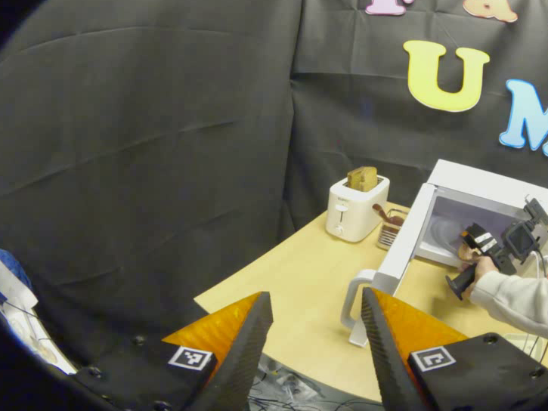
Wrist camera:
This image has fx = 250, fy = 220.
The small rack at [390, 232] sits 64.6 cm from the camera.
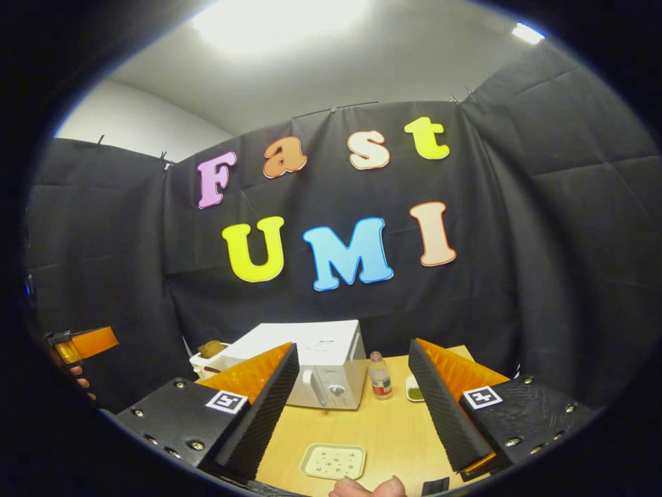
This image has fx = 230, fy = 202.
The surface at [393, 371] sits 65.8 cm from the camera.
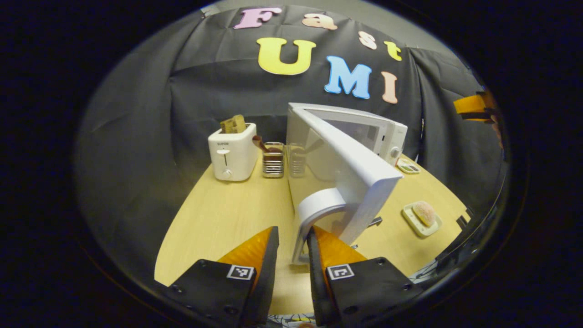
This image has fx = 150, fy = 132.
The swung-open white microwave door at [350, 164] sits 10.9 cm from the camera.
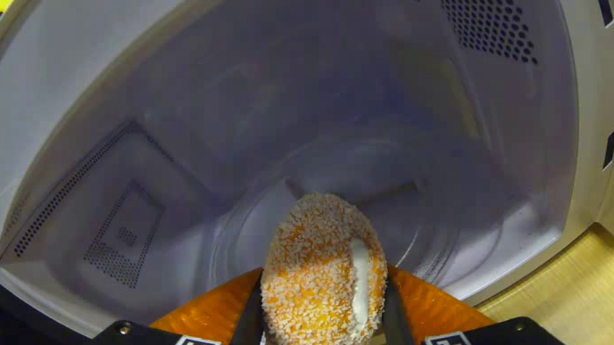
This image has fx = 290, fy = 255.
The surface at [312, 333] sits 10.2 cm from the camera.
